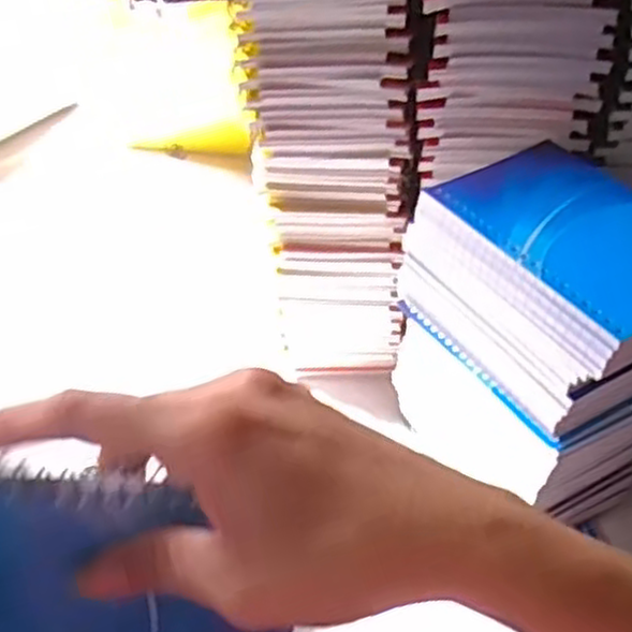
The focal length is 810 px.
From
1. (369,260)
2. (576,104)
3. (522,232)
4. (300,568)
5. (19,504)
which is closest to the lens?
(300,568)

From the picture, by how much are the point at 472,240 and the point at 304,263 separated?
0.17 meters

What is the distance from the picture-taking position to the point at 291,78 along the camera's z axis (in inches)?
17.89

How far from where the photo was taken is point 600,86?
41.5cm

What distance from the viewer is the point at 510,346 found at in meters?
0.38

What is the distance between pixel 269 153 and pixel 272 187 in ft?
0.08

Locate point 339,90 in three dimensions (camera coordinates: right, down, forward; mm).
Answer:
(14, -121, 452)

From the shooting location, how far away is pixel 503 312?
1.230 ft

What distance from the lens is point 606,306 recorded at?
0.33m

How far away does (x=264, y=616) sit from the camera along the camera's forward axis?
0.21m

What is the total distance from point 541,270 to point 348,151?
163mm

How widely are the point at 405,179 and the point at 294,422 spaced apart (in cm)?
28.3

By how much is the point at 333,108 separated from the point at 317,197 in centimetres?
5.7

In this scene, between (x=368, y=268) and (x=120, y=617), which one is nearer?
(x=120, y=617)

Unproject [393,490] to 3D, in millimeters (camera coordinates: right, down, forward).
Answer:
(20, 46, 209)

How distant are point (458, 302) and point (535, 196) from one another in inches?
2.47

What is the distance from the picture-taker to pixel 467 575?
0.21 meters

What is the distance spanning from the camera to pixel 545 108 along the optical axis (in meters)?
0.43

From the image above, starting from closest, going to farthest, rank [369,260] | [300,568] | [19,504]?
[300,568], [19,504], [369,260]

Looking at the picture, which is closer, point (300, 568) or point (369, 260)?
point (300, 568)

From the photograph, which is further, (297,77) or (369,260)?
(369,260)

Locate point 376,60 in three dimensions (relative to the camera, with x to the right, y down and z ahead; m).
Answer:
(0.032, -0.133, 0.439)

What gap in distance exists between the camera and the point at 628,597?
0.695ft
